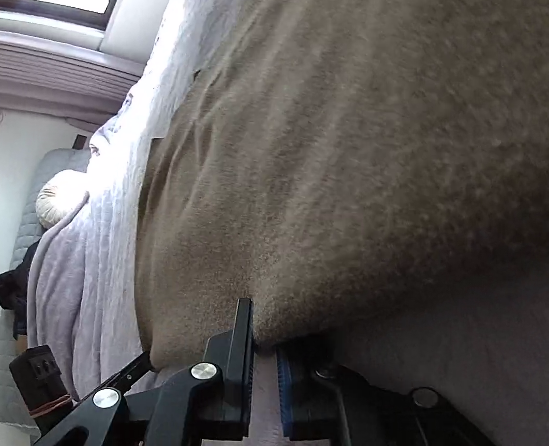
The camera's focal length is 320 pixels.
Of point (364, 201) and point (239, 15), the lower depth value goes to point (364, 201).
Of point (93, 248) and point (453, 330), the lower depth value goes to point (453, 330).
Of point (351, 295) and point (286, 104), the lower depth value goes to point (351, 295).
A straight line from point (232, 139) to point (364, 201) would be 4.3 in long.
